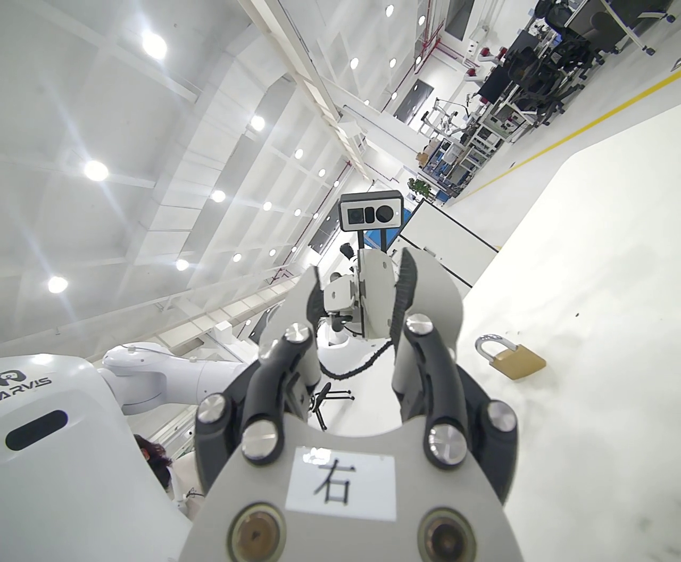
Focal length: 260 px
* **the brass padlock @ (514, 360) depth estimate:** 0.8 feet
* **the white table @ (584, 255) depth estimate:** 0.9 feet
* **the spot at (449, 77) depth estimate:** 19.3 feet
* **the spot at (288, 104) depth estimate:** 13.7 feet
* **the spot at (417, 181) depth estimate:** 19.8 feet
* **the spot at (503, 34) depth estimate:** 15.5 feet
